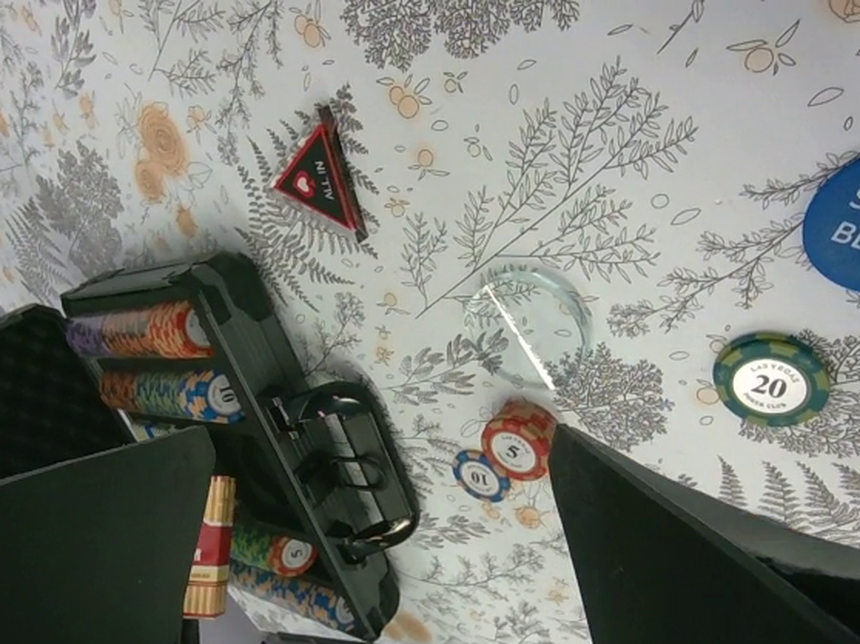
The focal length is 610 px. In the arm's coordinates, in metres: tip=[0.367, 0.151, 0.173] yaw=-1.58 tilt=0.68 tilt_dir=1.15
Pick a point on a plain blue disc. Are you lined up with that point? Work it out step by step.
Plain blue disc: at (843, 219)
Going straight down, the gripper lands at: (603, 230)
Offset right in the picture ≈ 0.079 m
Offset up in the picture ≈ 0.025 m
Picture right, in the arm's axes = (cos(yaw), sin(yaw)) = (cos(-1.58), sin(-1.58)) = (-0.009, -1.000)
Picture up, in the arm's axes = (-sin(yaw), cos(yaw)) = (1.000, -0.009)
Move = offset right × picture right + offset up × picture up = 0.079 × (-0.009, -1.000) + 0.025 × (1.000, -0.009) = (0.024, -0.079) m
Target = tip + move = (0.367, 0.151) + (0.024, -0.079) = (0.391, 0.072) m
Length of the move = √(0.024² + (-0.079)²) = 0.083 m
Lined up (within 0.02 m)? 0.083 ≥ 0.02, so no
